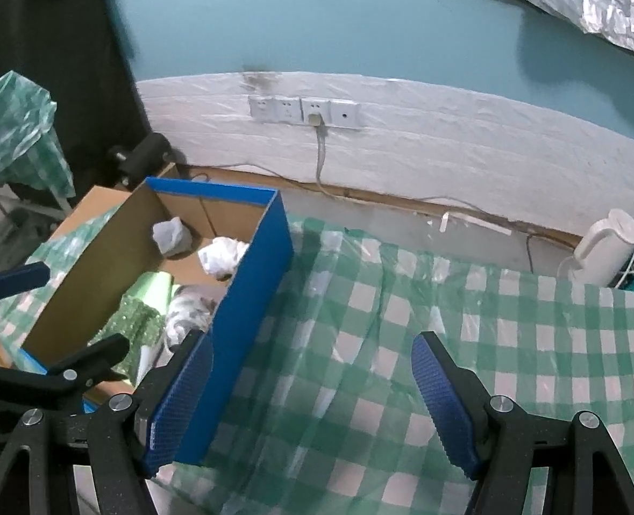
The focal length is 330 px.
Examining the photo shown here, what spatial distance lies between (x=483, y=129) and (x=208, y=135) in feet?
2.898

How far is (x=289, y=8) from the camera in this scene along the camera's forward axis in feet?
2.144

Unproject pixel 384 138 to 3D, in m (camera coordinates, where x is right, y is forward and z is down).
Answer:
(0.187, 0.870, -0.328)

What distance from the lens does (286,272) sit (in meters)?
0.435

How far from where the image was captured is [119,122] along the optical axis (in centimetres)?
97.2

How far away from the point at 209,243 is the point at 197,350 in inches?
16.07

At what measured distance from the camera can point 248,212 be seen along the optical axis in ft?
1.365

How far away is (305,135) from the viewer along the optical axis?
95.1 cm

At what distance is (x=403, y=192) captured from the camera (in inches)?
38.90

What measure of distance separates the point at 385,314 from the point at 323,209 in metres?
0.694

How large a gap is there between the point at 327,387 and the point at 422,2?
76.1cm

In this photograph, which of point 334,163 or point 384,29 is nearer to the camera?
point 384,29

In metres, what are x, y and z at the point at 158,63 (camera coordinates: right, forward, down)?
(-0.531, 0.884, -0.651)

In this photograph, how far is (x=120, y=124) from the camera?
3.224ft

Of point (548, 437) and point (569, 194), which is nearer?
point (548, 437)

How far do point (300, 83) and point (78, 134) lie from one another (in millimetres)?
736

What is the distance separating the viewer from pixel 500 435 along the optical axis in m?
0.064

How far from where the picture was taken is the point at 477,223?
3.105 ft

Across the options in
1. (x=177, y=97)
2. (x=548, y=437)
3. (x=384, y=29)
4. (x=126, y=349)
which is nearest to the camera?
(x=548, y=437)

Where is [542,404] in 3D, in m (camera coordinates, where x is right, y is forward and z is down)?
(0.267, 0.299, 0.175)

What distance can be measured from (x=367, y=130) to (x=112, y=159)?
89.0cm

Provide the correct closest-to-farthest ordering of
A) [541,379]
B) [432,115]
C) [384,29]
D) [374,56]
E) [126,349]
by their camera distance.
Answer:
[126,349] < [541,379] < [384,29] < [374,56] < [432,115]

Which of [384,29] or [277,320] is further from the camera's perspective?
[384,29]
